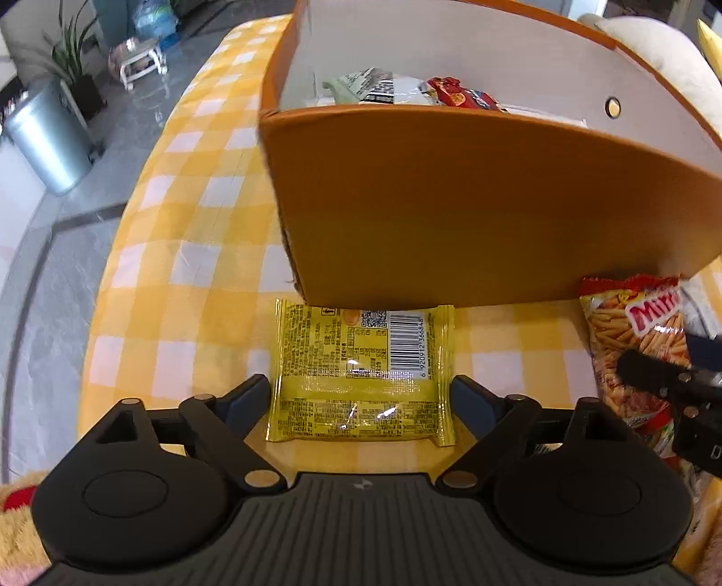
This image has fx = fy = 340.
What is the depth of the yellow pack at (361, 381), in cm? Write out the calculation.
True size ≈ 5.9 cm
Opposite edges: (360, 439), (363, 310)
Apparent size = √((363 - 360)² + (439 - 310)²) = 129 px
Depth = focal length · true size / apparent size = 340 · 5.9 / 129 = 15.6 cm
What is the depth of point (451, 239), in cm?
11.9
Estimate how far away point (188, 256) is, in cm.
18.4
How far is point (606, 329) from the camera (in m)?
0.147
